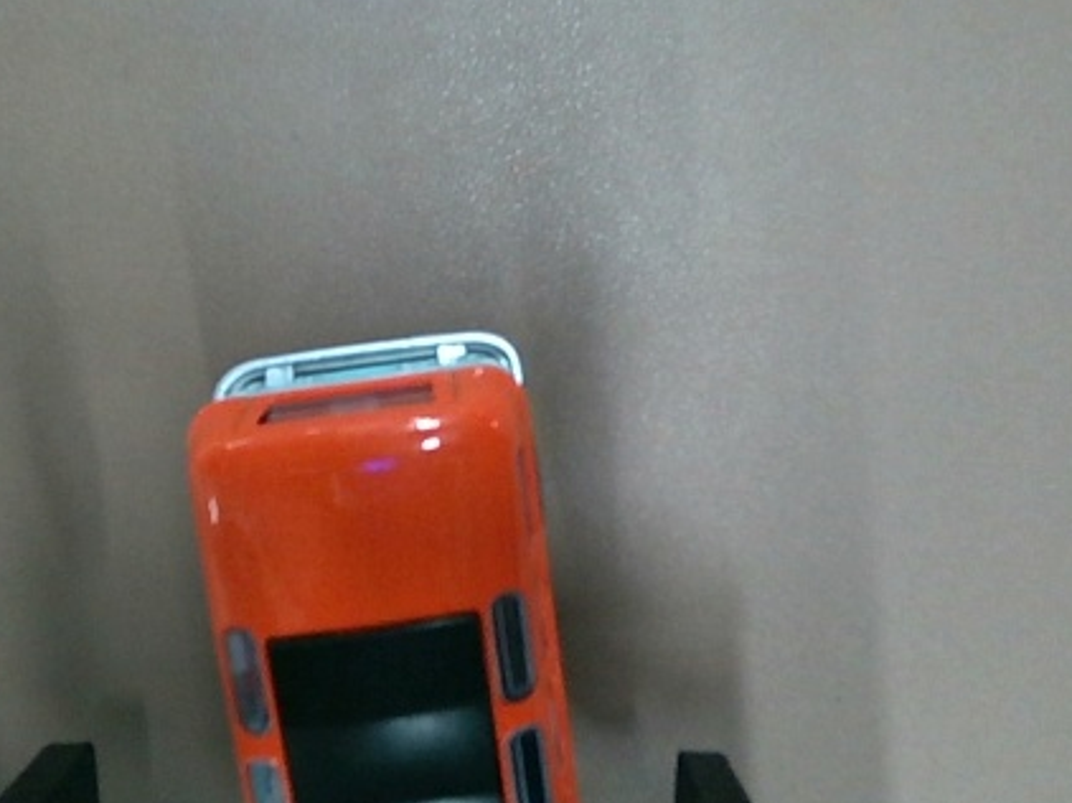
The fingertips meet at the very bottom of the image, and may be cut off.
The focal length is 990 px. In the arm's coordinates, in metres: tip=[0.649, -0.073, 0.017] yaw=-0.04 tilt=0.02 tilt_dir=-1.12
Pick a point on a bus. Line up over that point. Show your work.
Bus: pixel (392, 692)
Spot straight below the gripper: (396, 776)
Gap right in the image ≈ 0.001 m
Gap up in the image ≈ 0.028 m
Image right, in the arm's axes = (cos(yaw), sin(yaw)) = (cos(-0.04), sin(-0.04)) = (0.999, -0.040)
Image up, in the arm's axes = (-sin(yaw), cos(yaw)) = (0.040, 0.999)
Move = gap right × image right + gap up × image up = 0.001 × (0.999, -0.040) + 0.028 × (0.040, 0.999) = (0.002, 0.028) m
Goal = tip + move = (0.649, -0.073) + (0.002, 0.028) = (0.651, -0.045) m
Length of the move = √(0.002² + 0.028²) = 0.028 m
Lined up before the move (within 0.02 m)? 0.028 ≥ 0.02, so no
